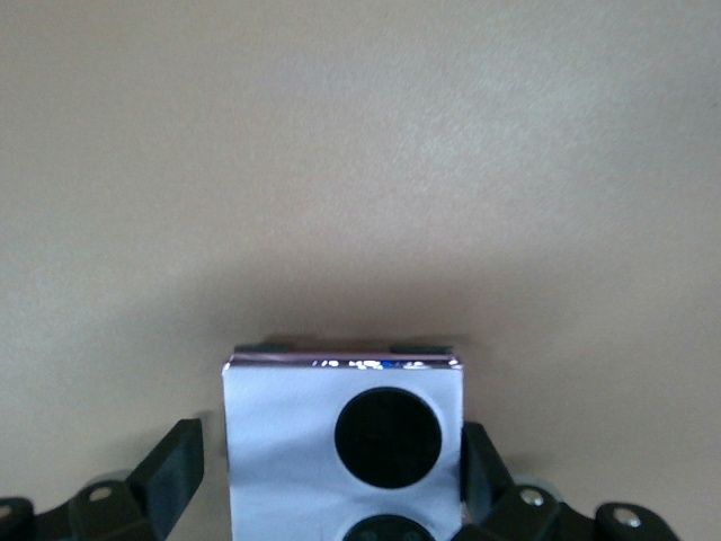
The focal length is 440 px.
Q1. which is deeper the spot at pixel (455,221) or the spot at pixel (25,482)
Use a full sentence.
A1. Comparing the spot at pixel (25,482) and the spot at pixel (455,221), the more distant object is the spot at pixel (25,482).

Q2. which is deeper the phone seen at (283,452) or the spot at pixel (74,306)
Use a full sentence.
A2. Comparing the spot at pixel (74,306) and the phone seen at (283,452), the more distant object is the spot at pixel (74,306).

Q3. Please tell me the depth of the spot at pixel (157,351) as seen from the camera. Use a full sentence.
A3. The distance from the camera to the spot at pixel (157,351) is 0.154m.

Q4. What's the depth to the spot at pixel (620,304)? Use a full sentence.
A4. By my estimate, the spot at pixel (620,304) is 0.138m from the camera.

